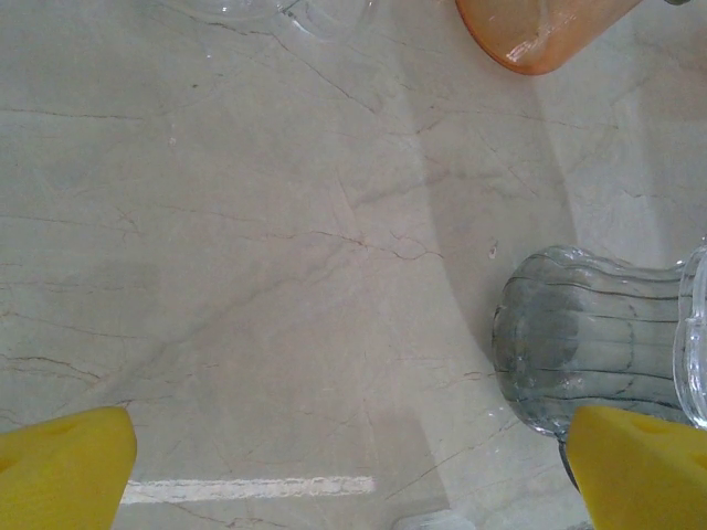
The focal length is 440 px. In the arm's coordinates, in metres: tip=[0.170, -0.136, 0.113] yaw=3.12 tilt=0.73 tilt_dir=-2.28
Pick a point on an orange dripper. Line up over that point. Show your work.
Orange dripper: pixel (541, 33)
Spot straight below the gripper: (230, 369)
Gap right in the picture ~ 0.151 m
Gap up in the picture ~ 0.170 m
Picture right, in the arm's axes = (cos(yaw), sin(yaw)) = (cos(3.12), sin(3.12)) = (-1.000, 0.022)
Picture up, in the arm's axes = (-sin(yaw), cos(yaw)) = (-0.022, -1.000)
Move = gap right * picture right + gap up * picture up = 0.151 * (-1.000, 0.022) + 0.170 * (-0.022, -1.000) = (-0.155, -0.167) m
New position = tip + move = (0.170, -0.136) + (-0.155, -0.167) = (0.015, -0.303) m
Length of the move = sqrt((-0.155)**2 + (-0.167)**2) = 0.228 m
Already lined up (within 0.02 m)? 0.228 >= 0.02, so no
